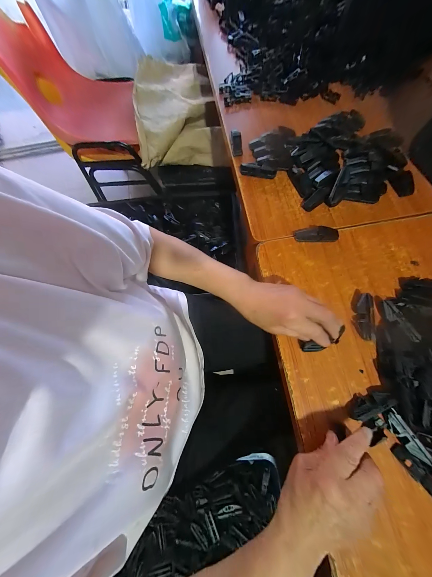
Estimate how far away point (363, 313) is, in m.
0.298
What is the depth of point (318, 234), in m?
0.338
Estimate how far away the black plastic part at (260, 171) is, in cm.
39.8
